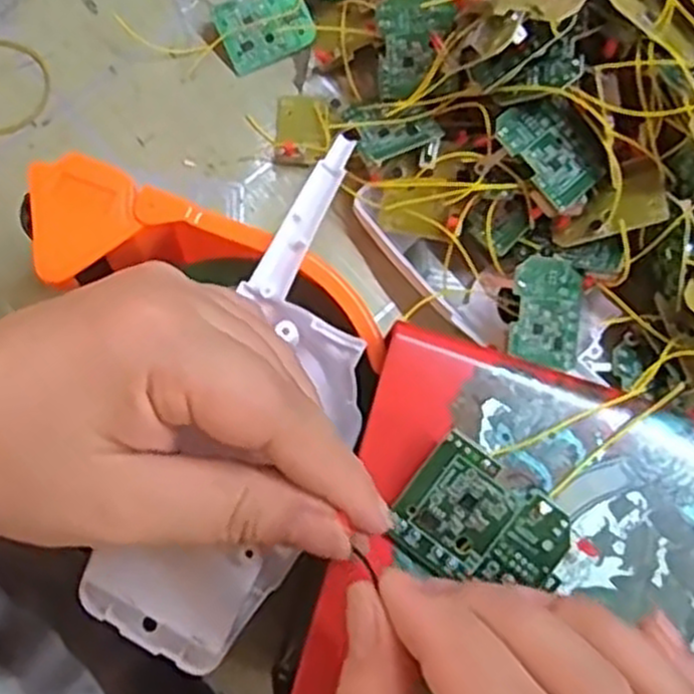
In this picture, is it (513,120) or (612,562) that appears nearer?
(612,562)

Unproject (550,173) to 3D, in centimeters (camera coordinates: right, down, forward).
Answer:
(7.6, -6.6, 30.3)

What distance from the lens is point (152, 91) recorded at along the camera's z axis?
13.72 inches

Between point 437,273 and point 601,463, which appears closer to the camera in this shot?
point 601,463

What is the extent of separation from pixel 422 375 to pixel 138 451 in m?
0.093

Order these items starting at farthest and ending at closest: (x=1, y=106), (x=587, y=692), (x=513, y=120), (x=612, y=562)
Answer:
(x=1, y=106), (x=513, y=120), (x=612, y=562), (x=587, y=692)

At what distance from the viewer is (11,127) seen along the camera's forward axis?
0.334 m

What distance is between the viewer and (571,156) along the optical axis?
12.19 inches

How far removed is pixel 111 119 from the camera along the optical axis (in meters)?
0.342

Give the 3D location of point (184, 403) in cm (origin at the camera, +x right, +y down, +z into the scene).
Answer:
(-3.7, 1.2, 18.0)

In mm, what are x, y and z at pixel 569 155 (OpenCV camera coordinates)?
(85, -75, 309)

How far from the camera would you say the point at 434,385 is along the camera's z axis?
0.794ft

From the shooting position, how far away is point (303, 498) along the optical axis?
19.3cm

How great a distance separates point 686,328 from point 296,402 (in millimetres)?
206

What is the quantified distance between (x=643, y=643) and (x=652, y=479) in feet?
0.213

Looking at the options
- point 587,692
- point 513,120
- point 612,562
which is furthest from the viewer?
point 513,120

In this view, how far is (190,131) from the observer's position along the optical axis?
0.346 m

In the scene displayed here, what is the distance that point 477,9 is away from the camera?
296 mm

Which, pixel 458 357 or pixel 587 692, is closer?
pixel 587 692

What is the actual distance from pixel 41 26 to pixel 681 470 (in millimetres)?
318

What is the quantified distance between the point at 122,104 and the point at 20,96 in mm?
46

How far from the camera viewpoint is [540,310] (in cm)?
31.6

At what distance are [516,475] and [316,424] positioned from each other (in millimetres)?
75
